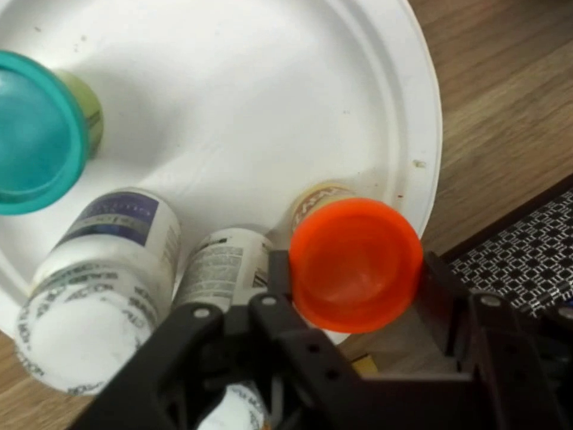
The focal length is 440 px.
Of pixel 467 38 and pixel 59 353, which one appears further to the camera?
pixel 467 38

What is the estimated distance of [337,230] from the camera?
0.515ft

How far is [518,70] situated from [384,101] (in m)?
0.07

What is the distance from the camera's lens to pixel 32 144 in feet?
0.45

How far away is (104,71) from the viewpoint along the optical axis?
0.587ft

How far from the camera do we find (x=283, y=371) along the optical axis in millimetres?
96

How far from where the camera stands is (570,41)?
20.5cm

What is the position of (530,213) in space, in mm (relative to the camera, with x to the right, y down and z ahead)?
(122, -1, 222)

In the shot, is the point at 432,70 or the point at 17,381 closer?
the point at 432,70

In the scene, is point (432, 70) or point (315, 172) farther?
point (315, 172)

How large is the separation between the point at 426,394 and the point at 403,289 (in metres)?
0.07

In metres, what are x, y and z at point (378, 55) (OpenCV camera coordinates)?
(0.037, -0.064, 0.177)

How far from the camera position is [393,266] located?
6.32 inches

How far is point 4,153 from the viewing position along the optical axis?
0.14 metres

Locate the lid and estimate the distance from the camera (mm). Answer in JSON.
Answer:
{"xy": [355, 266], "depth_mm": 161}

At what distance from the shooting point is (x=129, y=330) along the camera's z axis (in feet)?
0.41

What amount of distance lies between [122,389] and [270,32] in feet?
0.49

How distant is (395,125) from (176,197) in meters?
0.10
